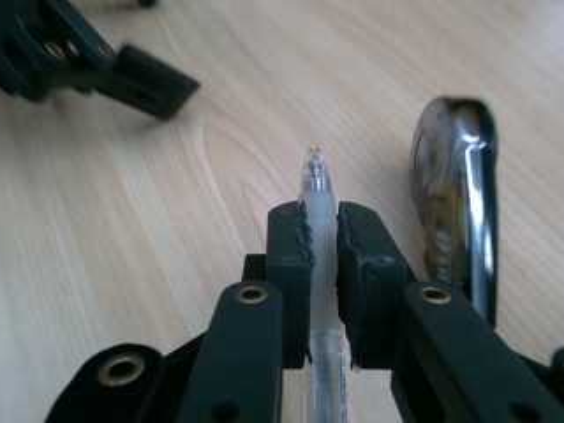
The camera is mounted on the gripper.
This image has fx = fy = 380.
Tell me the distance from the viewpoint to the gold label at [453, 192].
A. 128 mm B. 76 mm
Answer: A. 128 mm
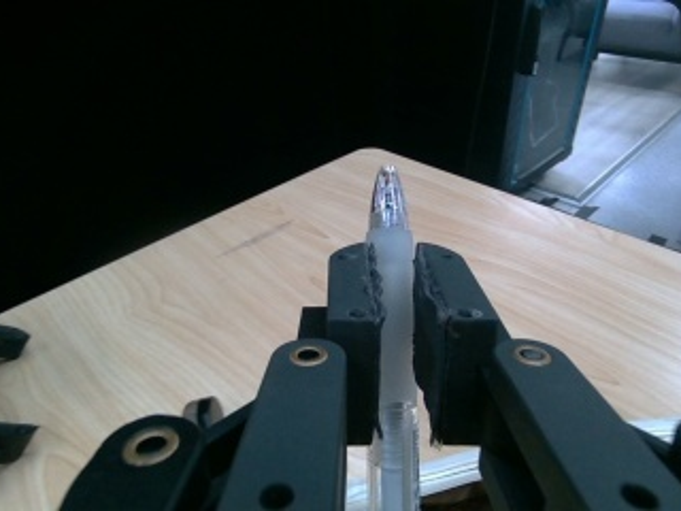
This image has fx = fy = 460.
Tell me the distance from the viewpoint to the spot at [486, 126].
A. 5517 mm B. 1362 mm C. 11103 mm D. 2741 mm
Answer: B. 1362 mm
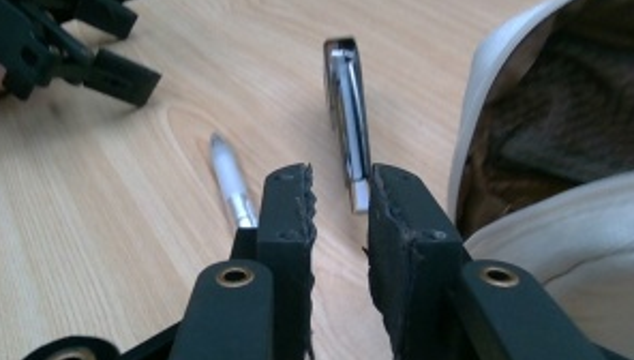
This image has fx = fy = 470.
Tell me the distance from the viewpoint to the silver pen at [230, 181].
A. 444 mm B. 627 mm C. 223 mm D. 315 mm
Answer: C. 223 mm
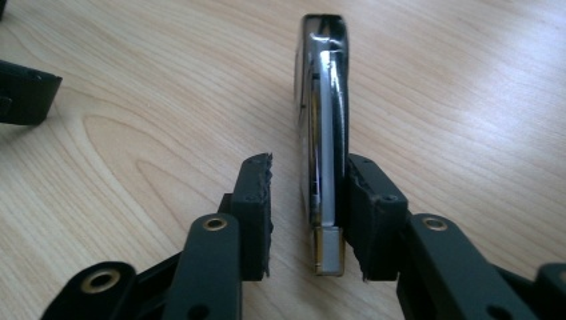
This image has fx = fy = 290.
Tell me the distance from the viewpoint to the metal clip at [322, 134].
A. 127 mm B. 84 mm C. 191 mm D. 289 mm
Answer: B. 84 mm
